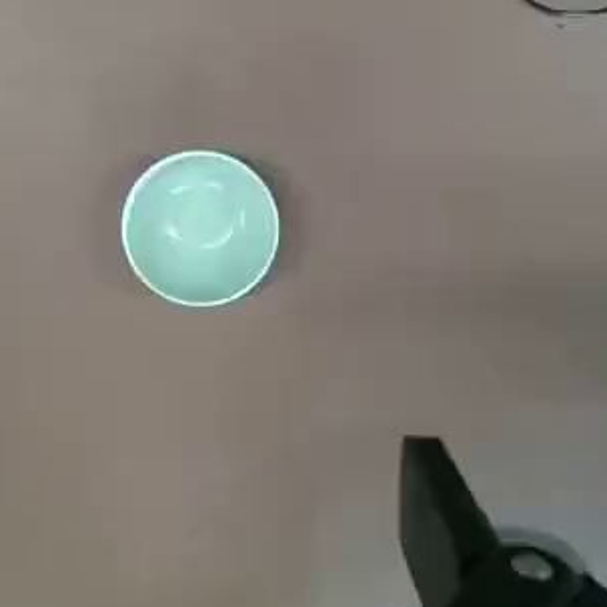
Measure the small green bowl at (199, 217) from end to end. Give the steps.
True span ≈ 12.3 cm
Opposite edges: (123, 228), (279, 228)
Span in the image = 279 - 123 = 156 px
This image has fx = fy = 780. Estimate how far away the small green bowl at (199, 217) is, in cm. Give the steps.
Distance = focal length × true span / span in the image = 780 × 12.3 / 156 = 61.5 cm
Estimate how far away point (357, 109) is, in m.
0.63
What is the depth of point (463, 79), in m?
0.62
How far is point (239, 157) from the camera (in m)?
0.64
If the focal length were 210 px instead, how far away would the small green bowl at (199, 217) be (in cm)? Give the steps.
Distance = focal length × true span / span in the image = 210 × 12.3 / 156 = 16.6 cm
